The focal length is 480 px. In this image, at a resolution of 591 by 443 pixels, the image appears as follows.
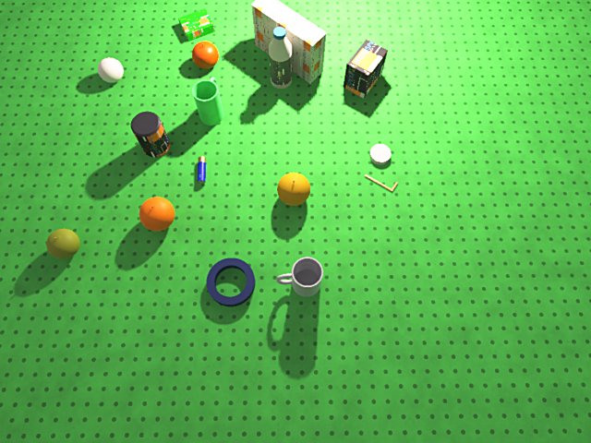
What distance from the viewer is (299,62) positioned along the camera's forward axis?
131.6 cm

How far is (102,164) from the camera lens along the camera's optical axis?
49.57 inches

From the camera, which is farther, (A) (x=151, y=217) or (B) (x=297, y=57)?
(B) (x=297, y=57)

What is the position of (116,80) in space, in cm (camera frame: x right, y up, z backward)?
(-50.1, 39.5, -133.4)

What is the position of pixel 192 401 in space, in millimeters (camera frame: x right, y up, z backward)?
(-225, -393, -1041)

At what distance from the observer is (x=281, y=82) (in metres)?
1.328

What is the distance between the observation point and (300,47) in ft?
4.136

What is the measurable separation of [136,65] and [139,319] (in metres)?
0.740

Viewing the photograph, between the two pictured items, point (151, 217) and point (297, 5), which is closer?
point (151, 217)

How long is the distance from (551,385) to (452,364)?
221 mm

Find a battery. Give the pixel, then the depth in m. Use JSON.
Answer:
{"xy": [201, 170], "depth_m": 1.231}

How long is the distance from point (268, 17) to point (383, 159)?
1.589ft

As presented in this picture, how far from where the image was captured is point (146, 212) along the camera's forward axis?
3.699 ft

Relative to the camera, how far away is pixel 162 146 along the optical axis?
4.057 ft

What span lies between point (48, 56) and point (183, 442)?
3.718 feet

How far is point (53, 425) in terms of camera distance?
1021mm

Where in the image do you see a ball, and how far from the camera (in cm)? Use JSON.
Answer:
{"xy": [110, 70], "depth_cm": 130.4}

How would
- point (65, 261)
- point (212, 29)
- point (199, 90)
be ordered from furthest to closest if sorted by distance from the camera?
point (212, 29)
point (199, 90)
point (65, 261)

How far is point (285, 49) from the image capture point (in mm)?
1224

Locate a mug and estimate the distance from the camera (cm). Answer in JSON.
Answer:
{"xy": [211, 106], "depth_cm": 123.2}
